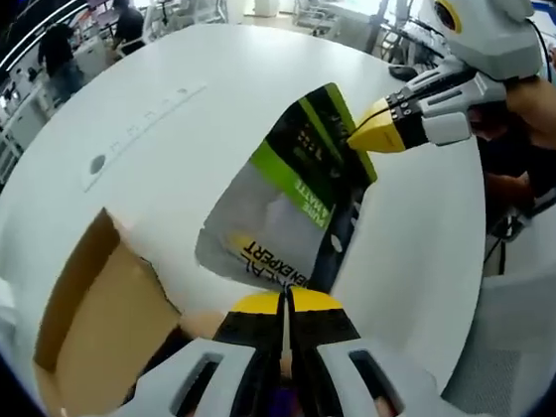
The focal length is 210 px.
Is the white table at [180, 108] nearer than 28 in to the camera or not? Yes.
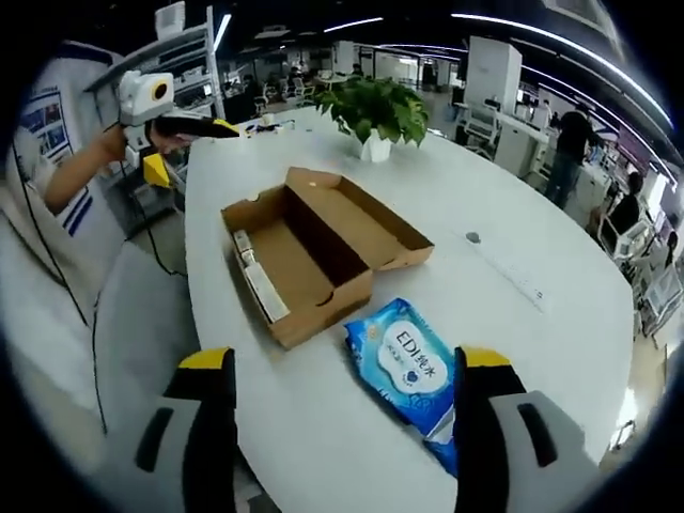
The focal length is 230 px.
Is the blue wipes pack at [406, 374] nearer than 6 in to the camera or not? No.
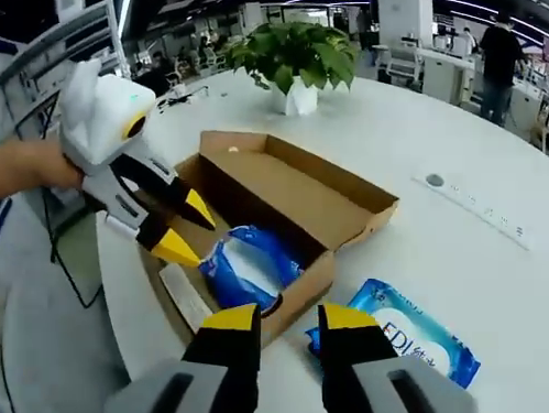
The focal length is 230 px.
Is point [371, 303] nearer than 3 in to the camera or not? No.
